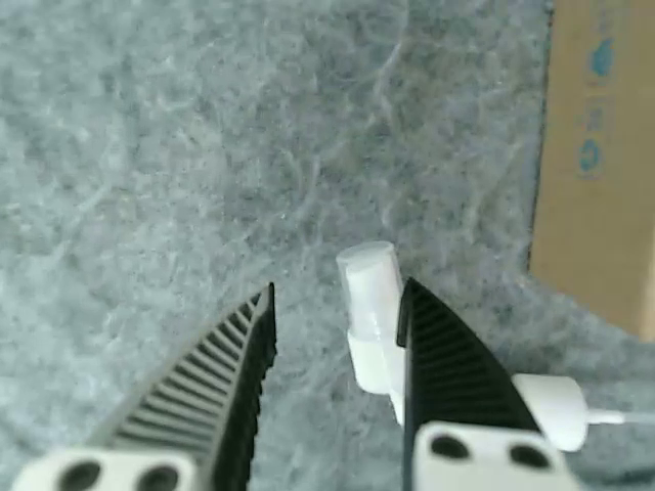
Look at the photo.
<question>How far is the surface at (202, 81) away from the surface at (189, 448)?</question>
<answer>Best guess: 9.7 cm.</answer>
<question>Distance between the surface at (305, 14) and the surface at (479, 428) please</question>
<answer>~11.1 cm</answer>
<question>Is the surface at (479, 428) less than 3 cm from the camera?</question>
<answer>No.</answer>
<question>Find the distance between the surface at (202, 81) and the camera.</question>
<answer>It's about 13.0 cm away.</answer>
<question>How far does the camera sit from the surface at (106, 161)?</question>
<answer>Roughly 13.4 cm.</answer>
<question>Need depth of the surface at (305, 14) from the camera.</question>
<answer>It's roughly 12.7 cm from the lens.</answer>
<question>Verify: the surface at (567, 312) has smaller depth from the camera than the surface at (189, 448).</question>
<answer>No.</answer>
